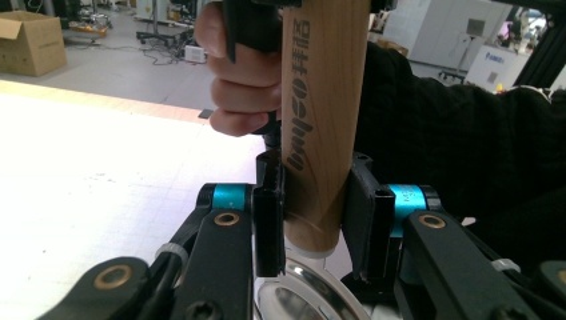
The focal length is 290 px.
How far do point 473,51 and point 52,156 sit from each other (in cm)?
508.2

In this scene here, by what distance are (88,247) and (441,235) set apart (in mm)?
305

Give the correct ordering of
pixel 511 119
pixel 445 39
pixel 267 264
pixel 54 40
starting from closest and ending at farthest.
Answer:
pixel 267 264 → pixel 511 119 → pixel 54 40 → pixel 445 39

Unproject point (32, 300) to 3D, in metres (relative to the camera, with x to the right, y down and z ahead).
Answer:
(-0.192, 0.108, 0.221)

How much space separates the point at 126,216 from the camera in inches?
12.14

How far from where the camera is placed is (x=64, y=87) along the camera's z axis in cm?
201.6

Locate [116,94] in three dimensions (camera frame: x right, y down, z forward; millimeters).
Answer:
(-1205, -478, 2085)

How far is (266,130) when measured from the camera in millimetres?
208

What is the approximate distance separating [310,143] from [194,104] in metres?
2.229

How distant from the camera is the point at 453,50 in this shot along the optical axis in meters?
4.190

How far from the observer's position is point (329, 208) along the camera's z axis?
0.094 meters

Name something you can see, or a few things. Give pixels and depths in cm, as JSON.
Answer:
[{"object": "handle", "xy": [314, 134], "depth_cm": 8.5}]

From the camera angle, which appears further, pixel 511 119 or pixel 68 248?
pixel 511 119

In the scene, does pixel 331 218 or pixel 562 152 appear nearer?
pixel 331 218

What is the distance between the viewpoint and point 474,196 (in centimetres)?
29.8

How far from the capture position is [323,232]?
3.85 inches

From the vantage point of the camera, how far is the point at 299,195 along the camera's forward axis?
0.309 feet

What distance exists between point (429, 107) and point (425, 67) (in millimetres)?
4697
